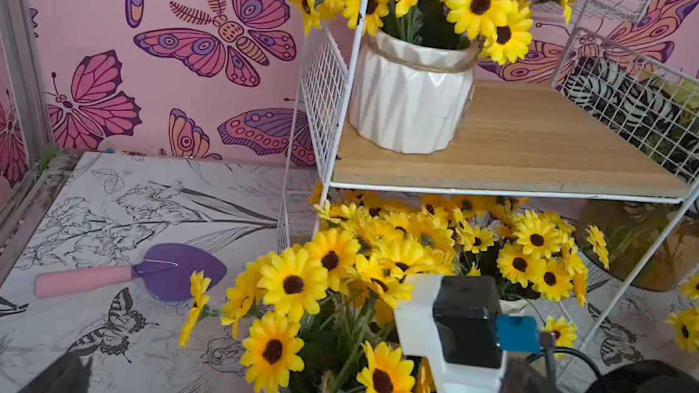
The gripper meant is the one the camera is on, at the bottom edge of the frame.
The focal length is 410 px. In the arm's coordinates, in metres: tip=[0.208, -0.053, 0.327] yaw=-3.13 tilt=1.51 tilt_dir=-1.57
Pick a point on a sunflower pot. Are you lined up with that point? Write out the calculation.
Sunflower pot: pixel (413, 85)
Where the gripper would land if lowered straight down: below the image
Offset right in the image ≈ 0.090 m
Offset up in the image ≈ 0.221 m
Image right, in the arm's axes = (cos(yaw), sin(yaw)) = (cos(-3.13), sin(-3.13)) = (-1.000, -0.012)
Image up, in the arm's axes = (-sin(yaw), cos(yaw)) = (0.012, -1.000)
Move = offset right * image right + offset up * image up = 0.090 * (-1.000, -0.012) + 0.221 * (0.012, -1.000) = (-0.087, -0.222) m
Target = tip + move = (0.208, -0.053) + (-0.087, -0.222) = (0.121, -0.275) m
Distance to move = sqrt((-0.087)^2 + (-0.222)^2) = 0.238 m
Lined up (within 0.02 m)? 0.238 >= 0.02, so no
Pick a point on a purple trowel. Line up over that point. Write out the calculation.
Purple trowel: pixel (167, 266)
Where the gripper would land if lowered straight down: below the image
Offset right in the image ≈ -0.109 m
Offset up in the image ≈ 0.297 m
Image right, in the arm's axes = (cos(yaw), sin(yaw)) = (cos(-3.13), sin(-3.13)) = (-1.000, -0.012)
Image up, in the arm's axes = (-sin(yaw), cos(yaw)) = (0.012, -1.000)
Move = offset right * image right + offset up * image up = -0.109 * (-1.000, -0.012) + 0.297 * (0.012, -1.000) = (0.113, -0.296) m
Target = tip + move = (0.208, -0.053) + (0.113, -0.296) = (0.321, -0.349) m
Distance to move = sqrt(0.113^2 + (-0.296)^2) = 0.317 m
Lined up before moving (within 0.02 m)? 0.317 >= 0.02, so no
